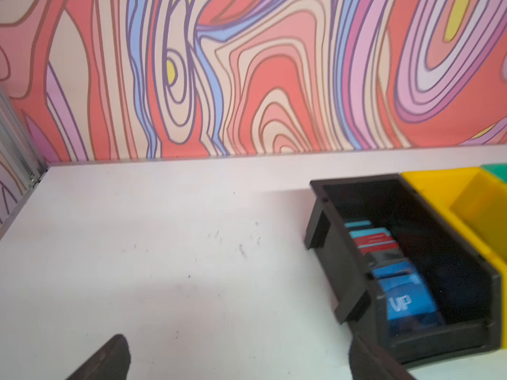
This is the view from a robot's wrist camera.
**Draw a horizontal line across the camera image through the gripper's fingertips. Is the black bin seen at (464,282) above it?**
Yes.

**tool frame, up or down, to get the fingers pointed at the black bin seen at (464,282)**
To aim directly at the black bin seen at (464,282), the end effector must shift, in its own frame, down.

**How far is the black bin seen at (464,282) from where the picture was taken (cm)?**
23.0 centimeters.

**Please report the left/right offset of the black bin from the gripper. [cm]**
21.7 centimeters to the right to line up with the black bin.

